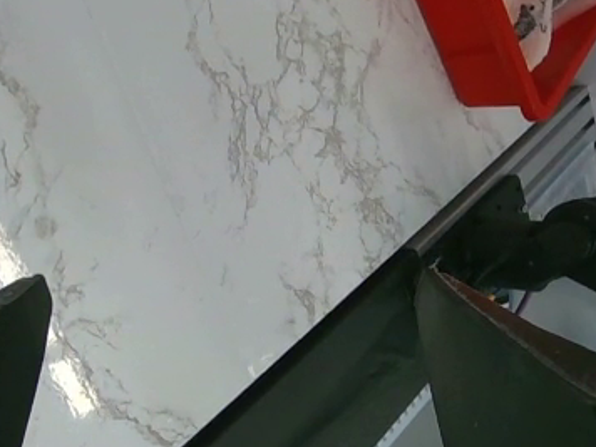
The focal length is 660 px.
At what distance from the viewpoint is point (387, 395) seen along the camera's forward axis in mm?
557

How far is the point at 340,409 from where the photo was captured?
20.31 inches

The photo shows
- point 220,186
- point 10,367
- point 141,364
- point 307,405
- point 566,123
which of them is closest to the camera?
point 10,367

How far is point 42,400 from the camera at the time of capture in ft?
1.140

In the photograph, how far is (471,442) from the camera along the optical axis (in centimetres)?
12.0

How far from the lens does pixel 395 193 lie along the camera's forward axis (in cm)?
56.0

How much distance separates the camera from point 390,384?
0.558 m

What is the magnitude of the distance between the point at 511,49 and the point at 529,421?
1.592 feet

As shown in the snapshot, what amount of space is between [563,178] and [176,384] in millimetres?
548

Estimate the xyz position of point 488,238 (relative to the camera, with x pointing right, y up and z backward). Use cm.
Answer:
(16.6, -1.3, -59.8)

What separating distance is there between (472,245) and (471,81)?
14.6 cm

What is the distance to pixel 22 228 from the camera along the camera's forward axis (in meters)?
0.335

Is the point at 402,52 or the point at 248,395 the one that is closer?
the point at 248,395

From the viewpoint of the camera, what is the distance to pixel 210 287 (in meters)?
0.425

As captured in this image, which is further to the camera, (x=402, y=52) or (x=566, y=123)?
(x=566, y=123)

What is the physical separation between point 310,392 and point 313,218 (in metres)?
0.129

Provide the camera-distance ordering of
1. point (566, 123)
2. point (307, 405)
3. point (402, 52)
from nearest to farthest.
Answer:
point (307, 405) → point (402, 52) → point (566, 123)

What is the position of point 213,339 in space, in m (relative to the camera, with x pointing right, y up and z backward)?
(-0.056, -0.075, -0.430)

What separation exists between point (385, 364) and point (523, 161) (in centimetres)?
28.7

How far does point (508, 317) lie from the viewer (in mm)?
120

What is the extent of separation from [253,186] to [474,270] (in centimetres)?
25.3

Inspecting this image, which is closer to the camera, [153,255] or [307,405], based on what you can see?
[153,255]

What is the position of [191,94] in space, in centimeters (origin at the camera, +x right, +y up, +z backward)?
(-6.7, 8.1, -40.8)
